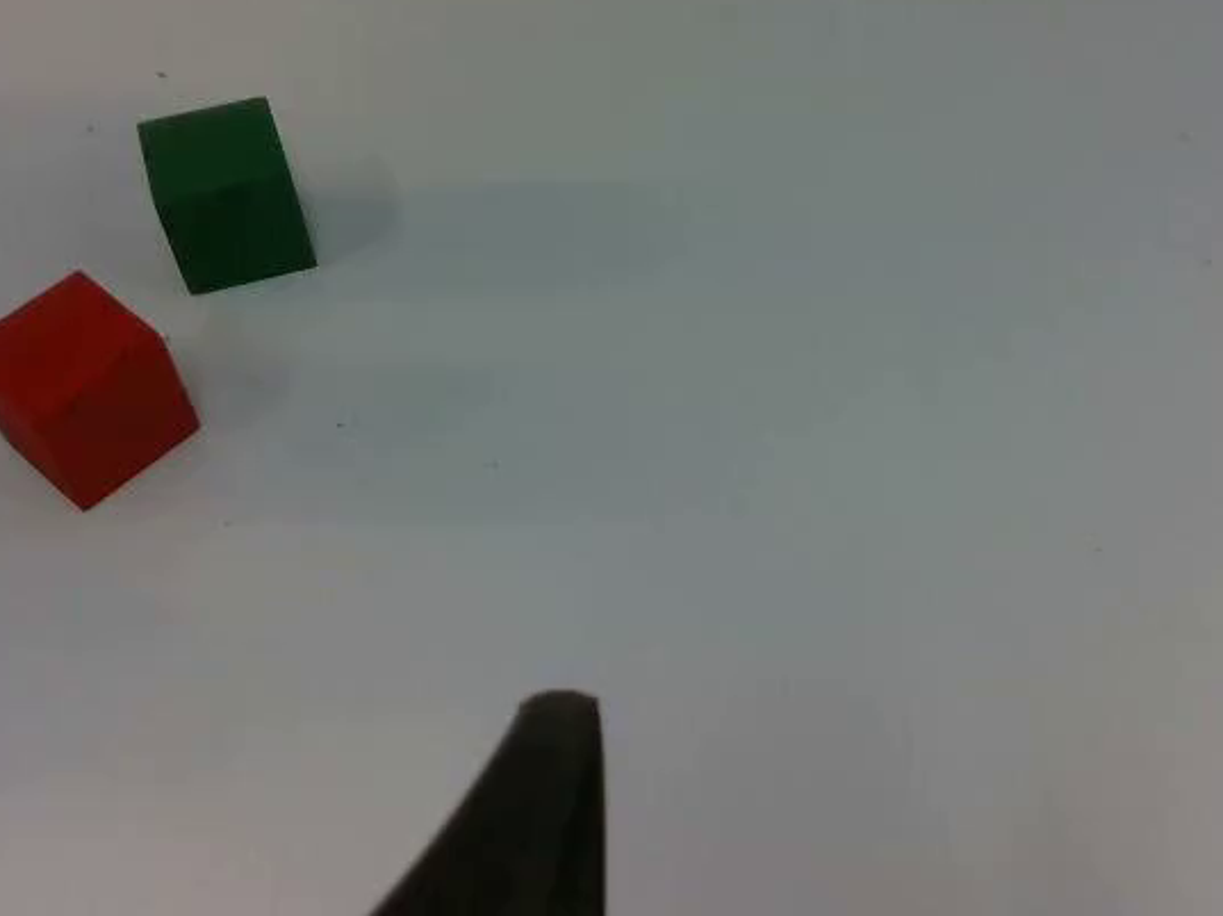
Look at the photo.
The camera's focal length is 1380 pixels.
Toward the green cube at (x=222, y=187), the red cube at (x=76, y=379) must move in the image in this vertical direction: up.
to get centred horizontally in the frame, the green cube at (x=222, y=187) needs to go right.
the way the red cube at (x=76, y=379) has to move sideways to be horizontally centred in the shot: right.
